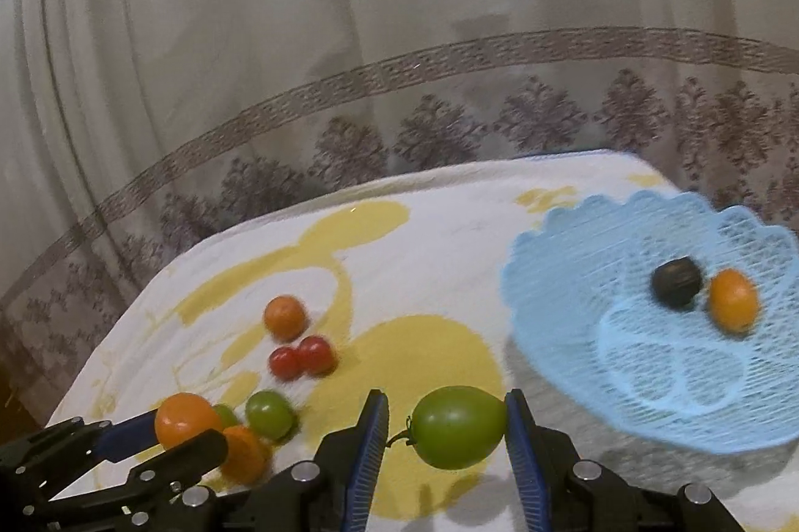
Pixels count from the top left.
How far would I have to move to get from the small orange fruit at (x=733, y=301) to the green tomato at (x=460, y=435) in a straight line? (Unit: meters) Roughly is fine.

They're about 0.19m apart.

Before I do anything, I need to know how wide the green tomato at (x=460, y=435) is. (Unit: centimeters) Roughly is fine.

About 3cm across.

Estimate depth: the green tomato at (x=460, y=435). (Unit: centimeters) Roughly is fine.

Approximately 11cm.

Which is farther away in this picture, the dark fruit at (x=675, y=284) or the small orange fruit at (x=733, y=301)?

Farther: the dark fruit

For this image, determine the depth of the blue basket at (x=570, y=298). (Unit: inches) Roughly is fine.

Looks like 9in.

